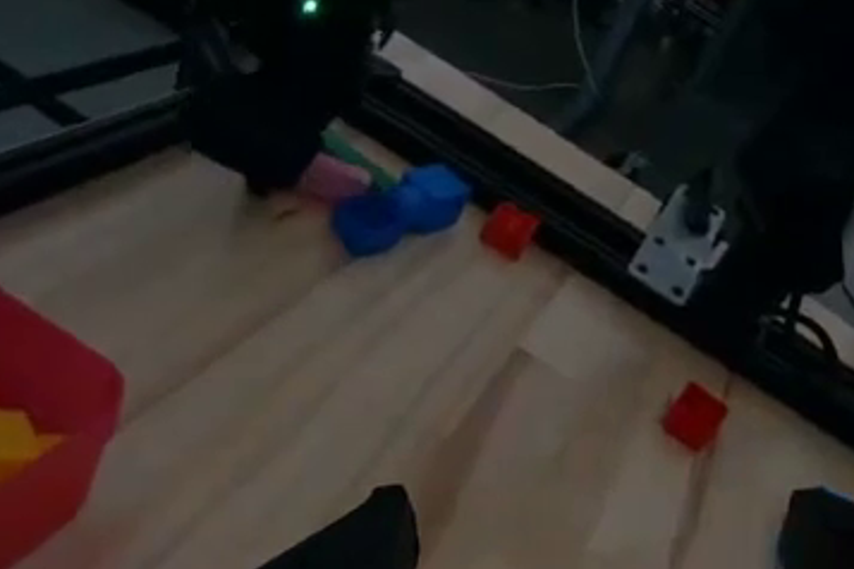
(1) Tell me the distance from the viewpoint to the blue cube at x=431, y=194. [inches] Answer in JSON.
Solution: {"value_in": 20.3}
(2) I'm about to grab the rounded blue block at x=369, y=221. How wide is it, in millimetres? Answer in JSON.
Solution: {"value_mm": 43}
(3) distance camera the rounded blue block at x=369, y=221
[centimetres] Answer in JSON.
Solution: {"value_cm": 48.3}
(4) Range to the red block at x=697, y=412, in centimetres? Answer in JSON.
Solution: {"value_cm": 49.5}
